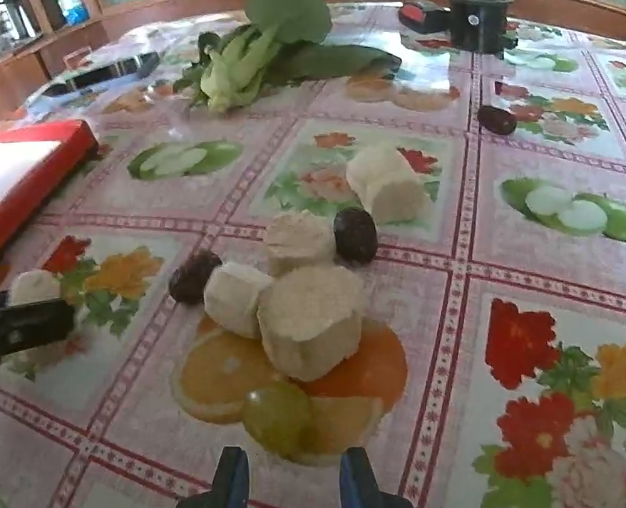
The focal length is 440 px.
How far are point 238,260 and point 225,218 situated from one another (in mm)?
33

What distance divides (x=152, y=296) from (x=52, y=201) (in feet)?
0.506

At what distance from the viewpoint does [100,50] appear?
585 mm

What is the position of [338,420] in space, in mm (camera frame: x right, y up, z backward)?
(9, -57, -142)

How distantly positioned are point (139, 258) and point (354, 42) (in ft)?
1.078

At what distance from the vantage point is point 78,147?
11.50 inches

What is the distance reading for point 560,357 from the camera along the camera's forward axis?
14.8 centimetres

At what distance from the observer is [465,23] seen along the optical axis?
0.369 meters

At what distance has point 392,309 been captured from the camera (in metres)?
0.173

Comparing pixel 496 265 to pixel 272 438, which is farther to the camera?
pixel 496 265

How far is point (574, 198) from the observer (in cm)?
21.3

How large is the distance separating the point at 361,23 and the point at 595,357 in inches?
17.45

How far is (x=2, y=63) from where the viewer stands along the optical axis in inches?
46.51

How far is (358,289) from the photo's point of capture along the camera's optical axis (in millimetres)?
145

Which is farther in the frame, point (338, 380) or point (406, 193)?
point (406, 193)

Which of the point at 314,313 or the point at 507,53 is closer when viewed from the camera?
the point at 314,313

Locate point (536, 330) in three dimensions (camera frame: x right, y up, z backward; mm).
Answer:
(90, -27, -158)
